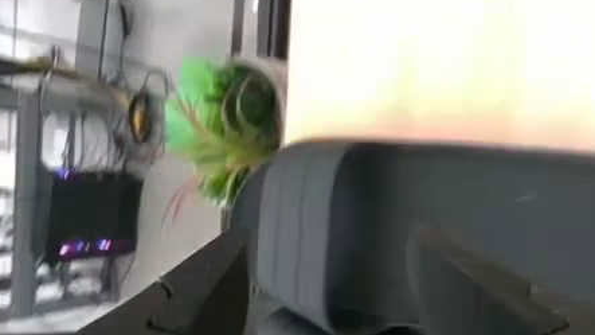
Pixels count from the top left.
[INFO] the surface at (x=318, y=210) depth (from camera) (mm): 202
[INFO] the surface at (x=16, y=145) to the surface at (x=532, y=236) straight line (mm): 2595
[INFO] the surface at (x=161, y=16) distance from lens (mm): 2389
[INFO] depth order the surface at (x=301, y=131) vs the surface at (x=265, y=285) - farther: surface at (x=301, y=131)
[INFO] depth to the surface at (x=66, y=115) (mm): 2476
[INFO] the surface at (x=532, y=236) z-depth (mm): 165
